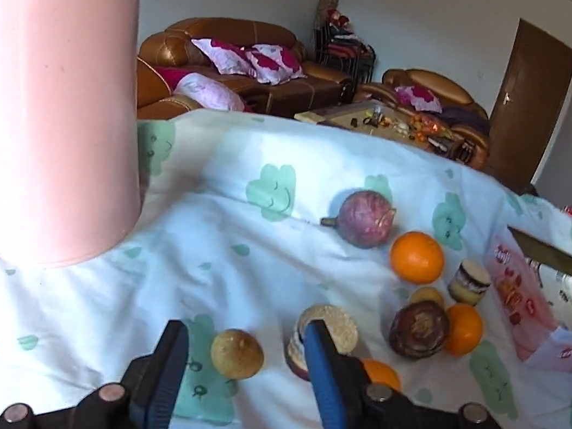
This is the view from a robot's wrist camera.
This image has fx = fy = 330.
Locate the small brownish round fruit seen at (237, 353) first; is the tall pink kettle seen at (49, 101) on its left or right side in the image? left
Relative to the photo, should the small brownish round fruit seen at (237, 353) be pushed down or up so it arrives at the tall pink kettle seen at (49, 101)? up
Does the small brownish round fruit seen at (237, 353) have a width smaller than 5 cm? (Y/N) Y
